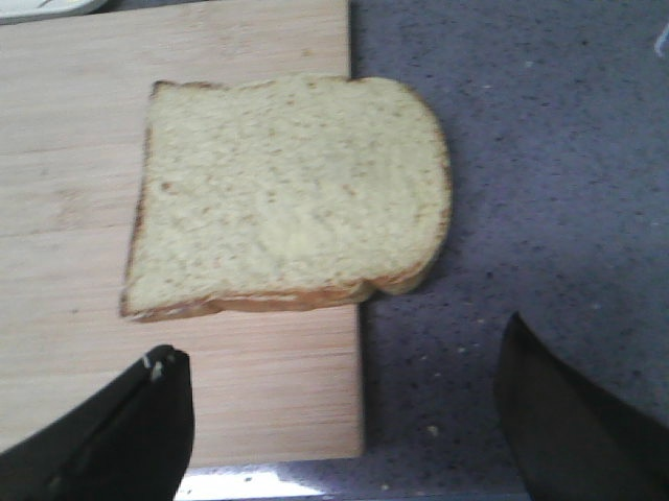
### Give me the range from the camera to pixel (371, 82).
Around 24.4 centimetres.

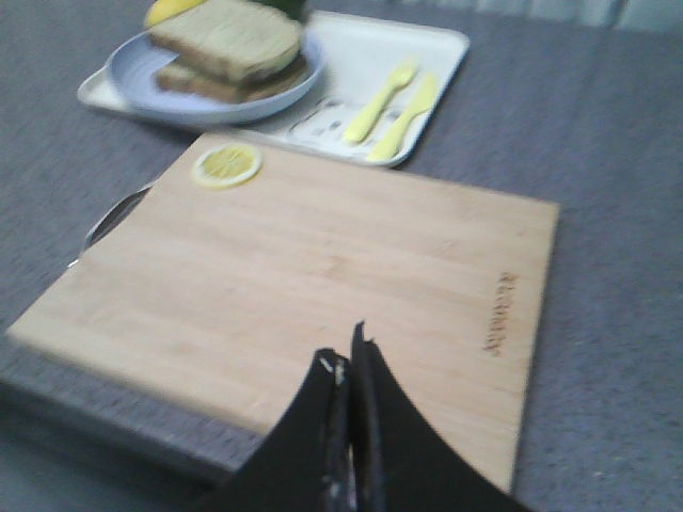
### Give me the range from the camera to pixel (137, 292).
Around 36.8 centimetres.

